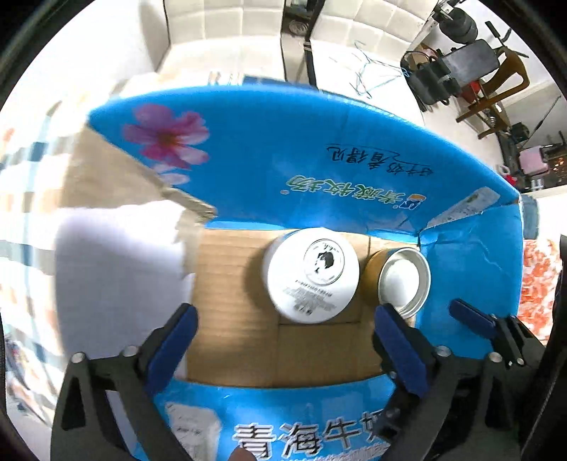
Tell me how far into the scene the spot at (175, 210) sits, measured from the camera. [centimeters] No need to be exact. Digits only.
17

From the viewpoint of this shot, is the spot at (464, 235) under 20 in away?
Yep.

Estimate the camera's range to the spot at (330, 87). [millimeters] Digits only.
541

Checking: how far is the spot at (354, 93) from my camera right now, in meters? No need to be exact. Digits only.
0.56

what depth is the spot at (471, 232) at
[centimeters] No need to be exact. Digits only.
16

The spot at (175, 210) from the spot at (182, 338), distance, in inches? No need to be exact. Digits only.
5

